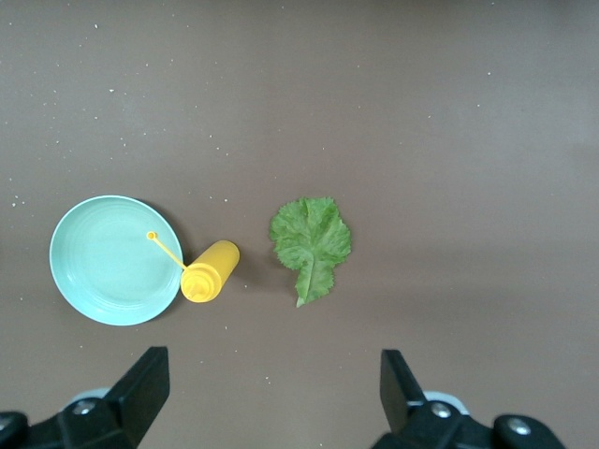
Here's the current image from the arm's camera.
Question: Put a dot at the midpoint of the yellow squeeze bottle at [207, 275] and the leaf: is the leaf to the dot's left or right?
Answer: right

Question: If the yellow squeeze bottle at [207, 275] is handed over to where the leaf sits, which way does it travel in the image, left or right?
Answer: right

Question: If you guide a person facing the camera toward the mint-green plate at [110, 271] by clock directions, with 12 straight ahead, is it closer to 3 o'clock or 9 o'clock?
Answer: 3 o'clock

